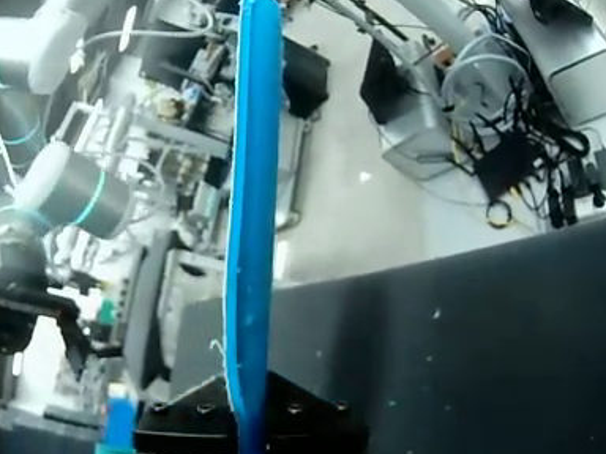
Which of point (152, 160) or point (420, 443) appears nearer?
point (420, 443)

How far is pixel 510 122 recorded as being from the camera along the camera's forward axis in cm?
78.3

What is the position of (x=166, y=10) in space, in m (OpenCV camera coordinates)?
(-1.975, -3.537, 4.172)

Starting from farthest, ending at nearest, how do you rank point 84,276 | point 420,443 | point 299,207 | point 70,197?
point 299,207
point 84,276
point 70,197
point 420,443

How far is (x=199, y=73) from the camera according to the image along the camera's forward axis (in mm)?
2021

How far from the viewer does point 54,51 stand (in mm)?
335

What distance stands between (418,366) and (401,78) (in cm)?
98.8

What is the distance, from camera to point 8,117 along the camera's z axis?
386 millimetres

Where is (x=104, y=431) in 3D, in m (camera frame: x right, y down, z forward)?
(-0.886, 0.943, 1.125)

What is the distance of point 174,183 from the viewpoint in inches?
146.97

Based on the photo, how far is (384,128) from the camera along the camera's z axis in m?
0.992

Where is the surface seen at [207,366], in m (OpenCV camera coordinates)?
(-0.155, 0.232, 0.505)

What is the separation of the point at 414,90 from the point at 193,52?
1566 mm

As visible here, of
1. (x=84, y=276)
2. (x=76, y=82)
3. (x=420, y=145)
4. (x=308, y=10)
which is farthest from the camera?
(x=76, y=82)

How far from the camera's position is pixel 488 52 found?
679mm

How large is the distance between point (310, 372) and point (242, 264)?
24.6 cm

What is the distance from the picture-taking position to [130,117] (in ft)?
5.497

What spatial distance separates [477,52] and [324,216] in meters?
1.137

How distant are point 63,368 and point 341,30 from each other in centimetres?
570.9

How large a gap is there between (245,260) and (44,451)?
2.040 m

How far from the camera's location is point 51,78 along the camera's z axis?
357 mm

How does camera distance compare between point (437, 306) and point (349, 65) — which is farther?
point (349, 65)

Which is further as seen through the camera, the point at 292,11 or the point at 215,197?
the point at 292,11
